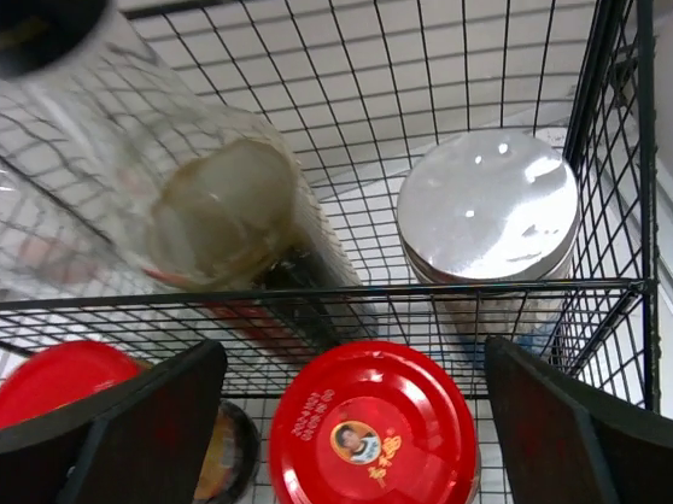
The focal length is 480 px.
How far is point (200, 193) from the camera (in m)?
0.140
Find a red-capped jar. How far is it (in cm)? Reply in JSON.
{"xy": [374, 449], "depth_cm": 14.3}
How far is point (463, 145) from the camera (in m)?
0.165
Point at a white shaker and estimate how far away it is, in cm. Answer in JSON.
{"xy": [487, 204], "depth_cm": 15.1}
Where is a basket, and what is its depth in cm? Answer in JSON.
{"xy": [511, 287], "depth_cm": 13.2}
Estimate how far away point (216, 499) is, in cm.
24.2
